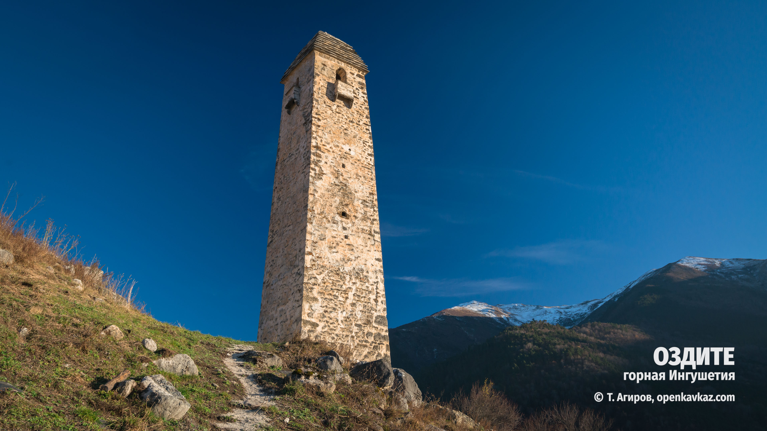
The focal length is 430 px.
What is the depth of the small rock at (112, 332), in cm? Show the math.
Edge pixels: (103, 328), (124, 336)
True size ≈ 35.7 cm
Apparent size = sqrt((124 - 103)^2 + (336 - 328)^2) = 22 px
Depth = focal length * true size / apparent size = 430 * 35.7 / 22 = 697.8 cm
